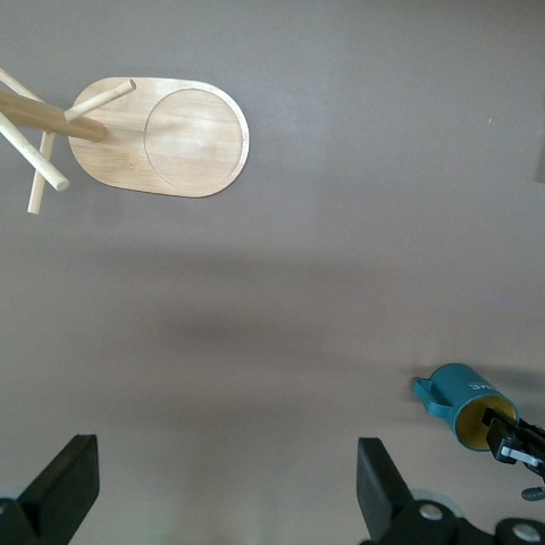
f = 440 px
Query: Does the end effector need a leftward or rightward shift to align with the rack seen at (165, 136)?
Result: left
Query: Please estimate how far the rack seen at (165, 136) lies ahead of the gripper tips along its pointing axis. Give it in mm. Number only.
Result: 388
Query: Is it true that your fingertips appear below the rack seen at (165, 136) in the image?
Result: yes
